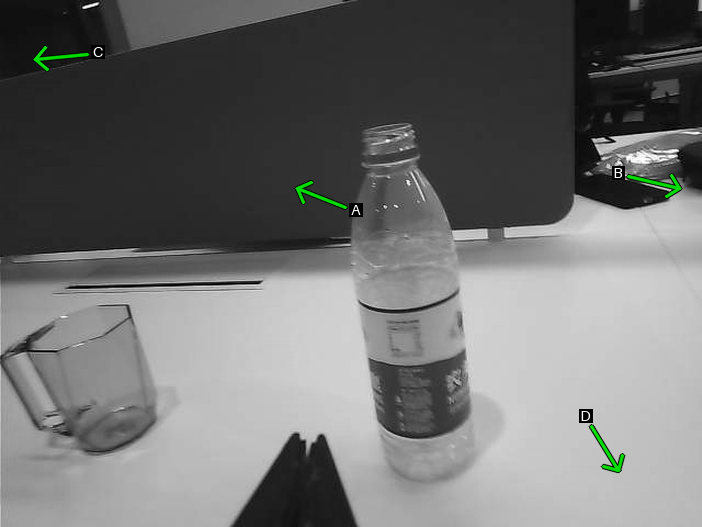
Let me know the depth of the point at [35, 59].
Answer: 2959 mm
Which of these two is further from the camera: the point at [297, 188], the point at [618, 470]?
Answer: the point at [297, 188]
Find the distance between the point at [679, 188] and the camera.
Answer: 801 mm
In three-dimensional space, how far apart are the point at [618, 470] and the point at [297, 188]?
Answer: 555 mm
